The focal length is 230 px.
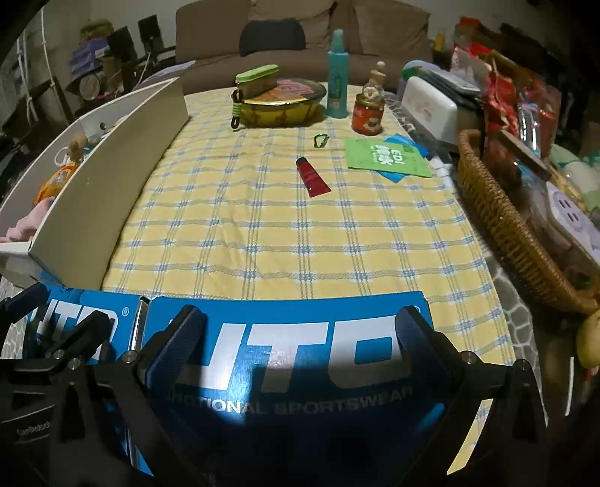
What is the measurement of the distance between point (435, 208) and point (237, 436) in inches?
11.11

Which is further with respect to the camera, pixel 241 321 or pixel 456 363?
pixel 241 321

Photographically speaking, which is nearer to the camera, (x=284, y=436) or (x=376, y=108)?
(x=284, y=436)

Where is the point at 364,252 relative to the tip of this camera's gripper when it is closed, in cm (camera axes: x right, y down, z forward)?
(6.0, -2.7, 7.7)

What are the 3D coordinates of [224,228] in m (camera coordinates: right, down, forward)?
(-0.073, -0.013, 0.222)

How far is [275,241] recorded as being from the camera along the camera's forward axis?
0.700 feet

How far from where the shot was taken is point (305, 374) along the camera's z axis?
0.311 ft

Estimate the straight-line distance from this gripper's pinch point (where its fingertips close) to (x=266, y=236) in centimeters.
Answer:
10.2

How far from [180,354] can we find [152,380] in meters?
0.023

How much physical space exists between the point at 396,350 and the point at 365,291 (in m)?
0.083

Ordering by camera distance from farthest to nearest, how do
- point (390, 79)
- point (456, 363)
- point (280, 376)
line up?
1. point (390, 79)
2. point (280, 376)
3. point (456, 363)

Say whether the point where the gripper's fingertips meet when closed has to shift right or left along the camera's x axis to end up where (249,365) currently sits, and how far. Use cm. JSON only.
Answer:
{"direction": "left", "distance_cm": 2.4}

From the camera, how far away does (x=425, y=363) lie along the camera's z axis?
7.3 centimetres

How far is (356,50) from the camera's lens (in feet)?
3.546

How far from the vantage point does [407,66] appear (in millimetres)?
408

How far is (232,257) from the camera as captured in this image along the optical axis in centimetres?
20.1

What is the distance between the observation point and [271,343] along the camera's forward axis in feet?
0.344

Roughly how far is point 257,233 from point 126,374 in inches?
6.91

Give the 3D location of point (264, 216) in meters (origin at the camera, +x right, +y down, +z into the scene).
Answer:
(-0.034, -0.025, 0.232)

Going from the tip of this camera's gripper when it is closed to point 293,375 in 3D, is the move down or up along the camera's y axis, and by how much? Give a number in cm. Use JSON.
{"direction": "down", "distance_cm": 2.5}

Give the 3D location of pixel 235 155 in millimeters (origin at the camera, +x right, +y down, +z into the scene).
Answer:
(-87, -119, 298)

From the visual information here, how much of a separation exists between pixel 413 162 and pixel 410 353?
28.6cm

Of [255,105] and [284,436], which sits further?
[255,105]

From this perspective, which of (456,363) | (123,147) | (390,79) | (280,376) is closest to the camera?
(456,363)

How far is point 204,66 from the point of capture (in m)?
0.838

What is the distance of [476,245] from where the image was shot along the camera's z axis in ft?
0.661

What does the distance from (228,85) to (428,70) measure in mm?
893
